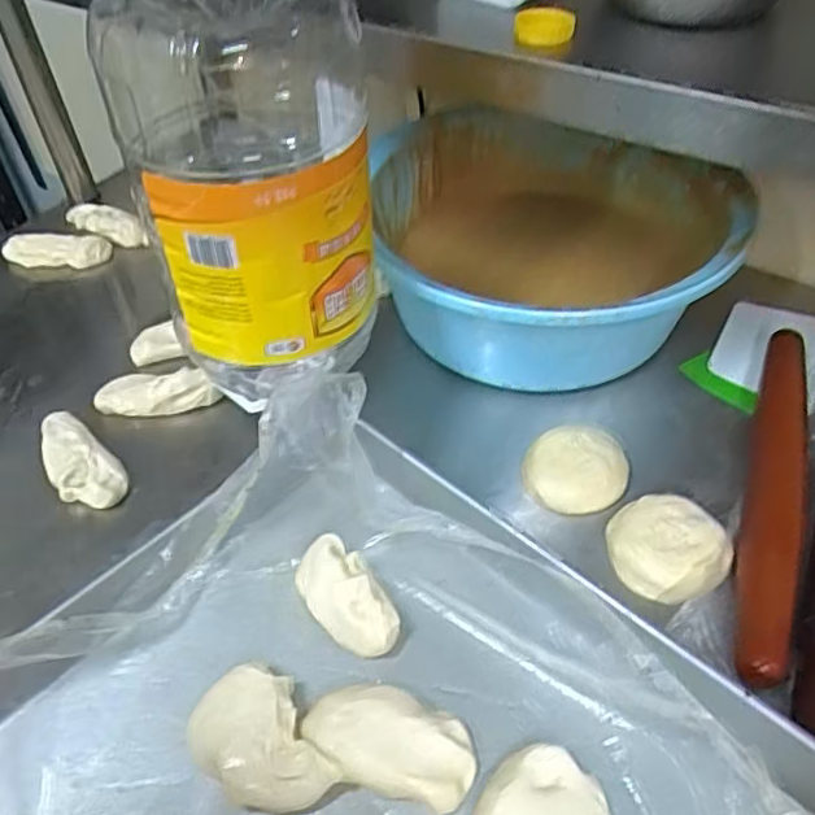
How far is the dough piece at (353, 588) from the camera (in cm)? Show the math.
Edge pixels: (308, 546), (386, 654)
Actual span ~ 9.4 cm
Span in the image = sqrt((386 - 308)**2 + (654 - 546)**2) = 133 px
Focal length ~ 730 px
Distance = focal length * actual span / span in the image = 730 * 9.4 / 133 = 51.6 cm
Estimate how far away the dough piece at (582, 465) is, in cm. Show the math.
Edge pixels: (521, 470), (629, 470)
Actual span ~ 8.8 cm
Span in the image = 629 - 521 = 108 px
Distance = focal length * actual span / span in the image = 730 * 8.8 / 108 = 59.5 cm
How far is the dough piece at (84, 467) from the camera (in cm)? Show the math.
Edge pixels: (42, 421), (120, 501)
Actual span ~ 9.5 cm
Span in the image = sqrt((120 - 42)**2 + (501 - 421)**2) = 112 px
Distance = focal length * actual span / span in the image = 730 * 9.5 / 112 = 61.9 cm
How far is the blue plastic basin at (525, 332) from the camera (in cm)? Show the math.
Edge pixels: (375, 239), (752, 239)
Actual span ~ 35.8 cm
Span in the image = 752 - 375 = 377 px
Distance = focal length * actual span / span in the image = 730 * 35.8 / 377 = 69.3 cm
